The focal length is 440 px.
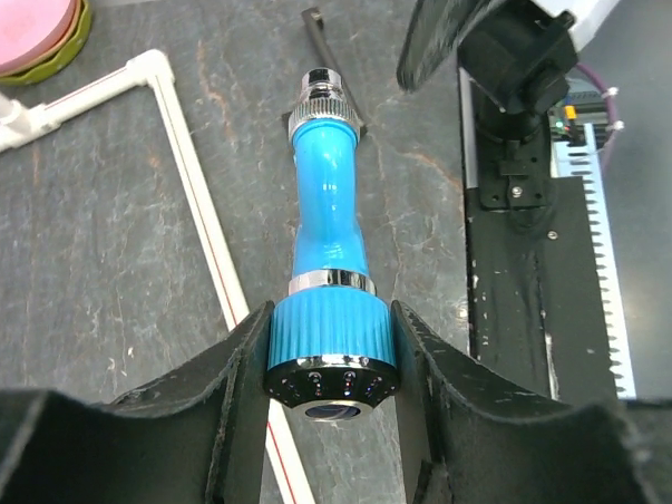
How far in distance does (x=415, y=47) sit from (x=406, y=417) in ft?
0.319

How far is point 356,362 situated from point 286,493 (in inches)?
12.94

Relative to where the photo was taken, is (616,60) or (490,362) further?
(616,60)

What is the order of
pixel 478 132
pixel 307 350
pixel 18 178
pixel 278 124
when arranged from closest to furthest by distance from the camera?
pixel 307 350
pixel 478 132
pixel 278 124
pixel 18 178

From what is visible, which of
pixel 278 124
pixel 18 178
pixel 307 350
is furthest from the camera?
pixel 18 178

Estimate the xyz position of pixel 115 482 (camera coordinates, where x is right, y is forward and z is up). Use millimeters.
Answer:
(-23, 45, -24)

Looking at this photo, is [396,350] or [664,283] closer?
[396,350]

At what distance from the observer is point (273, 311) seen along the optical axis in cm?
13.0

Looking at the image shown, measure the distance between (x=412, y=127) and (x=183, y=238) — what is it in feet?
0.939

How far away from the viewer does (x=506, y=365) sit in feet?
1.277

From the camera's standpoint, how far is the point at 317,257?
0.130 m

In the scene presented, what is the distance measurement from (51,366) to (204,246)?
0.717 ft

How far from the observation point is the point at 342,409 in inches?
4.63

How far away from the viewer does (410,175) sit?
467 millimetres

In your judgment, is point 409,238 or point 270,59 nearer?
point 409,238

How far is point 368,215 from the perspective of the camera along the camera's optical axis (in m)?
0.463

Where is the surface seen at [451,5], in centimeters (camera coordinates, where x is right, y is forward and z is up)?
(3.0, 11.1, 6.4)

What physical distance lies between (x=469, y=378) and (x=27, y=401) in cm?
7.0

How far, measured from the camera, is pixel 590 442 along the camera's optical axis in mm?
36

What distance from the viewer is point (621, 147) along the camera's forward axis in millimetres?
432

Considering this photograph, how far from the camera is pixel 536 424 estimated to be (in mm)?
43

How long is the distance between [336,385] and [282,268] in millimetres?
357

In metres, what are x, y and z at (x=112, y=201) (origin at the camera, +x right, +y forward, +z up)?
(-0.273, 0.531, 0.062)
